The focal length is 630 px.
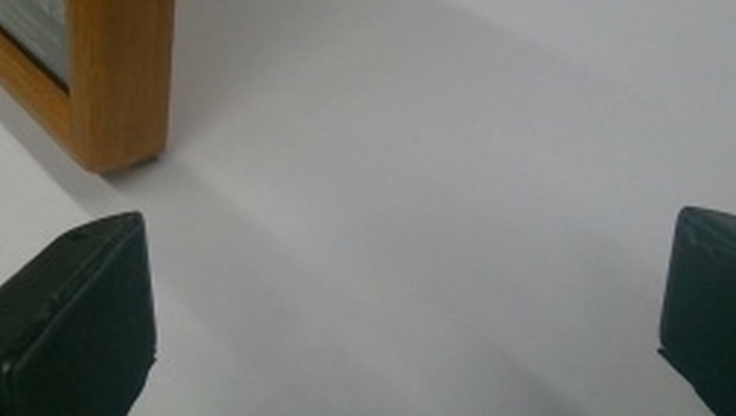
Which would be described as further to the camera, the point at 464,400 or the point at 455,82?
the point at 455,82

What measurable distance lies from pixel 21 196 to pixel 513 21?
15.0cm

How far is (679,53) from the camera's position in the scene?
0.591ft

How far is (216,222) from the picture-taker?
157 millimetres

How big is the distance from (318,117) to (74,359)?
11.4cm

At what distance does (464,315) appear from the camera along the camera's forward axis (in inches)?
5.46

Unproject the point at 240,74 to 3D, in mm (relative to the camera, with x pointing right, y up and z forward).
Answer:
(-38, 40, 188)

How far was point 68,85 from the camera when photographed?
15.5cm

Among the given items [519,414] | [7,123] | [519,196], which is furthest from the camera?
[7,123]

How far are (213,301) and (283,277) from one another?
17 millimetres

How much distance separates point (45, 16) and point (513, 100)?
12.2 cm

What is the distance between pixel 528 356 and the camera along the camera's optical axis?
0.132 meters

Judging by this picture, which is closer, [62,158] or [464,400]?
[464,400]

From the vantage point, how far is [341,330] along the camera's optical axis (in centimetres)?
13.8

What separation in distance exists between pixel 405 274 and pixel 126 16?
0.278ft

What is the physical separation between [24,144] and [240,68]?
0.215 feet

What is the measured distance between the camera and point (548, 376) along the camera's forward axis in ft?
0.426

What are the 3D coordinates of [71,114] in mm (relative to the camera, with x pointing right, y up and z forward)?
(-73, 23, 152)

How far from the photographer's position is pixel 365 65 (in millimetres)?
186

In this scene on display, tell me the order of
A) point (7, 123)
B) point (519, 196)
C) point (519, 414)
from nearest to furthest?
point (519, 414), point (519, 196), point (7, 123)

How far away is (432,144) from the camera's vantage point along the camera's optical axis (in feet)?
0.547

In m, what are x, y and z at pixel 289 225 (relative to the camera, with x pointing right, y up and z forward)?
(-0.019, -0.004, 0.155)
